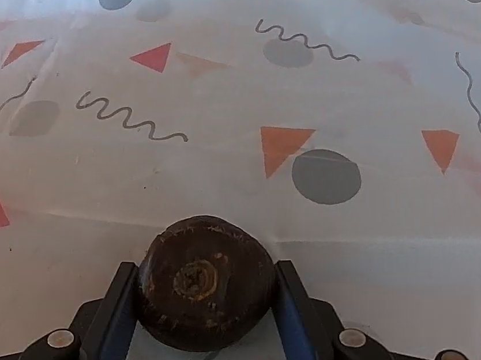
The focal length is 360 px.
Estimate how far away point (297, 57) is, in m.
0.19
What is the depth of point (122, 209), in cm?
13.9
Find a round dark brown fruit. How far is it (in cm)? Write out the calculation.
Location: (207, 280)
Edges: (145, 257), (262, 316)
Size in pixels = √((262 - 145)² + (316 - 257)²) = 131 px
True size ≈ 4.0 cm
Distance from the camera = focal length × true size / size in pixels = 360 × 4.0 / 131 = 11.0 cm
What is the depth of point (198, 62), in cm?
19.2
